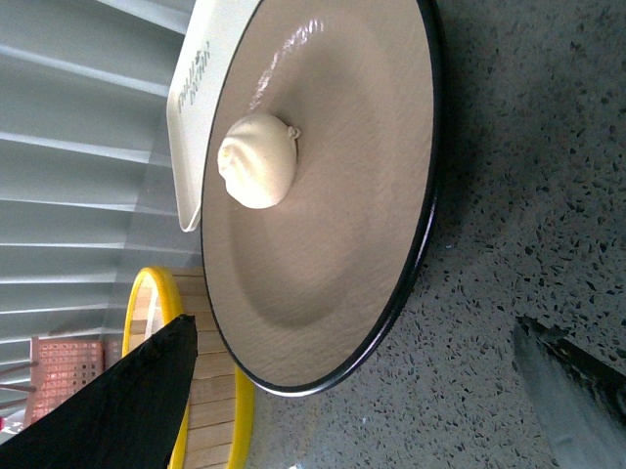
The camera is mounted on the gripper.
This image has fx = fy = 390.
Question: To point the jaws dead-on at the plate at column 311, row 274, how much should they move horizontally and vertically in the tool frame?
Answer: Left by 0.4 inches / down by 2.2 inches.

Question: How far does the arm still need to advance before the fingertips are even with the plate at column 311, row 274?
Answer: Roughly 4.0 inches.

